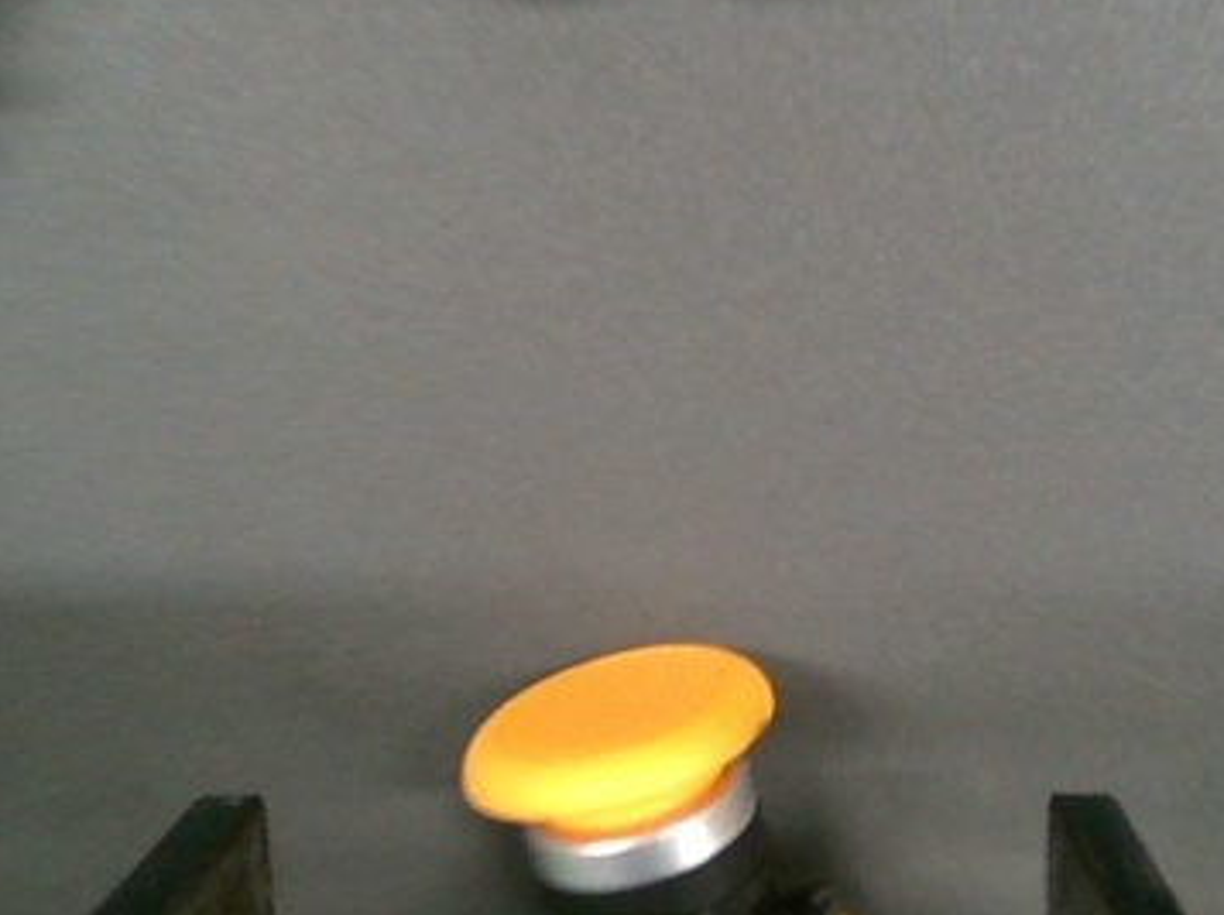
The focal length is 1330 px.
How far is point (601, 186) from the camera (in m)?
0.180
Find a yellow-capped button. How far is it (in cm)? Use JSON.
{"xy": [608, 748], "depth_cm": 16.9}
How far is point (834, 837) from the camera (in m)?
0.188
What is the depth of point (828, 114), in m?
0.179
